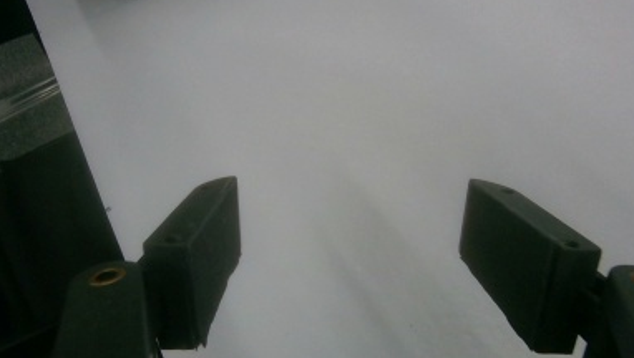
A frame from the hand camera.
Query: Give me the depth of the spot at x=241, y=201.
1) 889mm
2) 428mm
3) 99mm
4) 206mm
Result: 4
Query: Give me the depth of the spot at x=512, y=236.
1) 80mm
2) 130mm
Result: 1
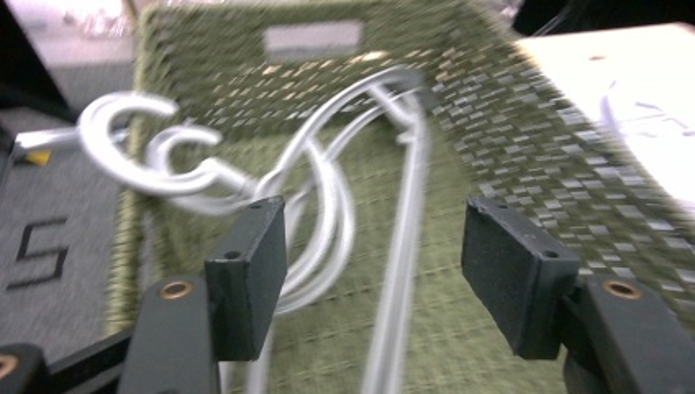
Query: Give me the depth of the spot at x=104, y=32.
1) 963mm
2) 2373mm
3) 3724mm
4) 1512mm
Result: 4
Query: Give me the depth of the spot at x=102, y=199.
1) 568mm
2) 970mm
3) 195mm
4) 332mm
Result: 2
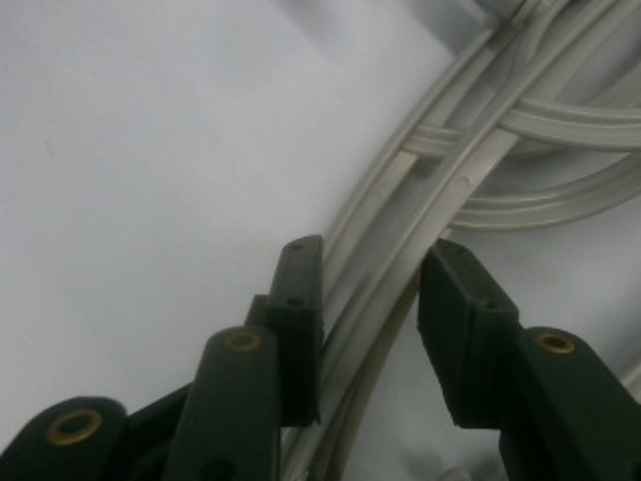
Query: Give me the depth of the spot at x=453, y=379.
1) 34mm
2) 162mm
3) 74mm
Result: 3
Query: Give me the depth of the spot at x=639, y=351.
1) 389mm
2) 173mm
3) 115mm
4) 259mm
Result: 3
